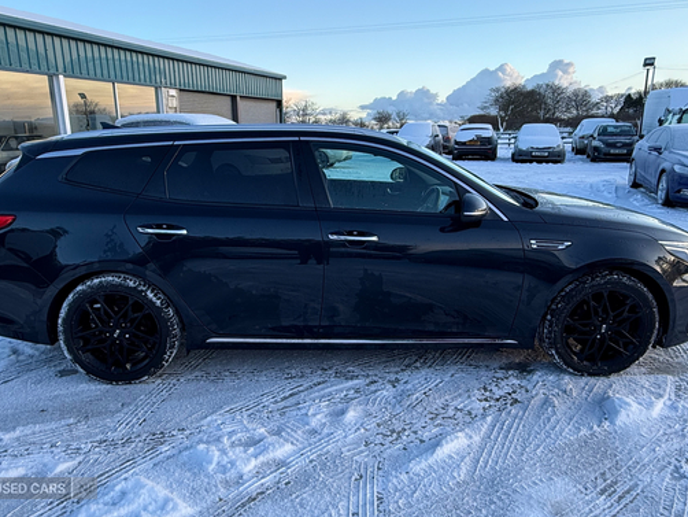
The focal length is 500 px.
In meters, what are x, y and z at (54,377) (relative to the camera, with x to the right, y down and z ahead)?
(-1.94, 0.80, 3.27)

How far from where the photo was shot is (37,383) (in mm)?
3198

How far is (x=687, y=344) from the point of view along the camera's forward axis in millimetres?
3849

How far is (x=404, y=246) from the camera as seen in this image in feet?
9.93

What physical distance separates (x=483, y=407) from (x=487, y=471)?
22.4 inches

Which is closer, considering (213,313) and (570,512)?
(570,512)

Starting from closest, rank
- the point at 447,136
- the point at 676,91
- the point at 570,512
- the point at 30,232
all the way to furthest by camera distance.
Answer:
the point at 570,512 → the point at 30,232 → the point at 676,91 → the point at 447,136

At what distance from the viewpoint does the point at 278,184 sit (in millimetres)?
3118

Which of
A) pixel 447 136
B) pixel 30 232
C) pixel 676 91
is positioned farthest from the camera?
pixel 447 136

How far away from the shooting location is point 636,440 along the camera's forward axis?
2.68 meters

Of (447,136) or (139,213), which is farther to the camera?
(447,136)

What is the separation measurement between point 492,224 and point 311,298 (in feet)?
3.92

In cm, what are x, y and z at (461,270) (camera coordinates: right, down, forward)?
(71, 7, 309)

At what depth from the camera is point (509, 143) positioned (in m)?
31.5

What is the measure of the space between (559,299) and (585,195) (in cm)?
861

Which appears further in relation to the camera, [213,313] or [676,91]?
[676,91]

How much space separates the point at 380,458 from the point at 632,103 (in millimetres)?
61414

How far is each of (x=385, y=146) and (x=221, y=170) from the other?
105 centimetres

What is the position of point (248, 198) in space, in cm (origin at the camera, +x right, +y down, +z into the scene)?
(-60, -38, 310)

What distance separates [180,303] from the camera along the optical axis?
122 inches

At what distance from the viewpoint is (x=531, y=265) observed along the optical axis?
3.11 m

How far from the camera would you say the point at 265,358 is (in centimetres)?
360

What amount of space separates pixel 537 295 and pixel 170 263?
7.45 ft
